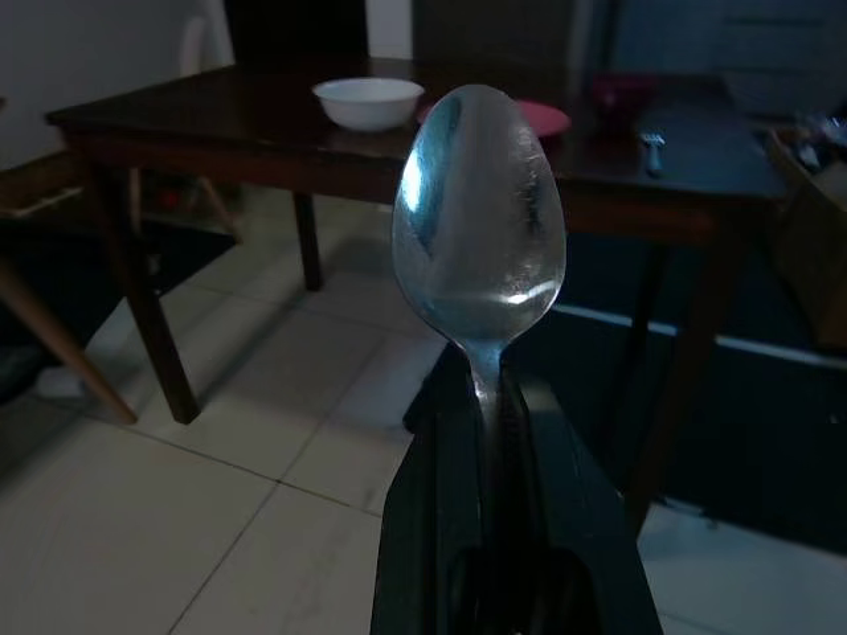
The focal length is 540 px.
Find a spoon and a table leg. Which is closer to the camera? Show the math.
Spoon: at (478, 225), depth ≈ 11.4 cm
Table leg: at (307, 241), depth ≈ 150.9 cm
Comparison: 11.4 < 150.9
Closer to the camera: spoon
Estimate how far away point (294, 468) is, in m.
1.07
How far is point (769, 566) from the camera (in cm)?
89.1
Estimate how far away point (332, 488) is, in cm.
103.0
